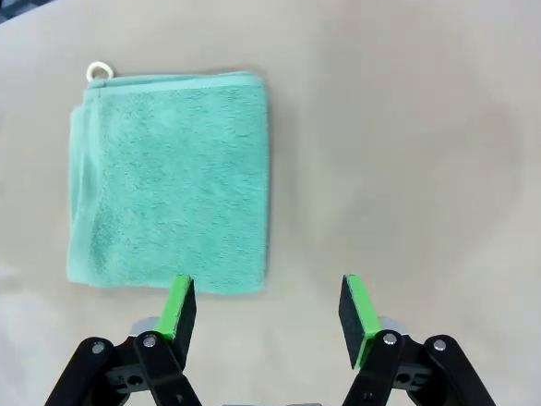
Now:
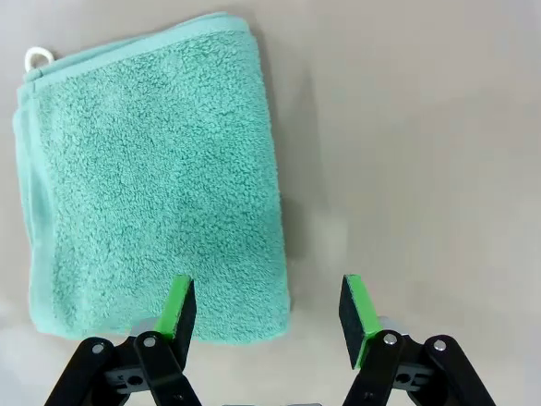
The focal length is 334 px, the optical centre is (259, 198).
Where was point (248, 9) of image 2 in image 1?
[263, 69]
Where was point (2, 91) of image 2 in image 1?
[61, 88]
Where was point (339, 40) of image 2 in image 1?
[318, 97]
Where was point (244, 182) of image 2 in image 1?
[248, 180]
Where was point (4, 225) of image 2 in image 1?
[40, 196]
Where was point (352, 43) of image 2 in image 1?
[326, 100]
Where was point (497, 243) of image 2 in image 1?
[414, 240]
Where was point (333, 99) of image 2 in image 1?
[309, 135]
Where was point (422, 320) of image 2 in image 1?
hidden
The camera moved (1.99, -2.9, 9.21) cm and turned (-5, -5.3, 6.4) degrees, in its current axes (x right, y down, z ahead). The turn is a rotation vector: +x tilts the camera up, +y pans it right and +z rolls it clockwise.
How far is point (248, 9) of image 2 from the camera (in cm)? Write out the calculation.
Match in image 1: (263, 69)
Lens distortion: too large to triangulate
Depth ~ 15.8 cm
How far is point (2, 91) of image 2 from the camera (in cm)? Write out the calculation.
Match in image 1: (61, 88)
Lens distortion: too large to triangulate
Depth ~ 20.2 cm
